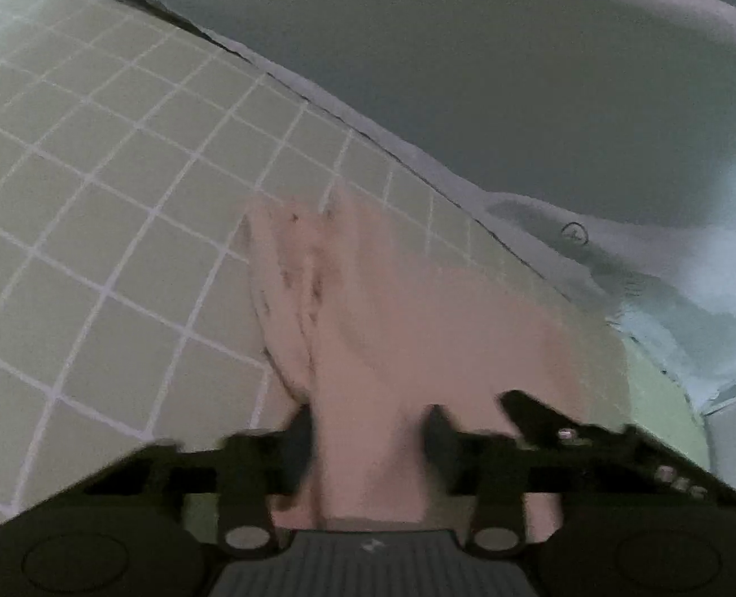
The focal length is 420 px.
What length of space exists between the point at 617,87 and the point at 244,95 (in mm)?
238

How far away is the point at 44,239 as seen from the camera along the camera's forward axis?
0.420 feet

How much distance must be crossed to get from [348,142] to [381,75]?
5.2 cm

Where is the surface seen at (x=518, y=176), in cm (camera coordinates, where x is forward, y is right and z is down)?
(29.2, 11.2, -9.2)

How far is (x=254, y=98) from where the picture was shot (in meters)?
0.236

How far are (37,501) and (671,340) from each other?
0.547 meters

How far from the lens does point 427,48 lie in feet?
0.745

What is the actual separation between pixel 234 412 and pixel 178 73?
0.657 feet

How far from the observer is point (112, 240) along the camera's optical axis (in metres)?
0.146

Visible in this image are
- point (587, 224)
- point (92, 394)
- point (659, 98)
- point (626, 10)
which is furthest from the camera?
point (587, 224)

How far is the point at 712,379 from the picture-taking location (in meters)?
0.441

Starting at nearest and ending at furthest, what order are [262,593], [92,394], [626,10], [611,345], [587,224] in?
[262,593] → [92,394] → [626,10] → [587,224] → [611,345]

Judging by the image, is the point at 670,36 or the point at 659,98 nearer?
the point at 670,36

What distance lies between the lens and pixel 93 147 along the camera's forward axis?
0.517 feet

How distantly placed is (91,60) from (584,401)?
1.354 ft

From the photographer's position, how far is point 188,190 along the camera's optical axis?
7.08 inches

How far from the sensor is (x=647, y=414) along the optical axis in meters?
0.378

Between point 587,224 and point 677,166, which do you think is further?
point 587,224

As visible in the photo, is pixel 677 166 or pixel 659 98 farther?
pixel 677 166

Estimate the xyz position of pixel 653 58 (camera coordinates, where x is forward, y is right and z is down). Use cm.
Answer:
(18.8, 18.0, -15.4)

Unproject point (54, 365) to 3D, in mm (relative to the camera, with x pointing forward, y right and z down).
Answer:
(114, -107, 22)

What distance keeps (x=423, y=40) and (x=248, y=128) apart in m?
0.119

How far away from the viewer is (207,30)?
0.758 feet
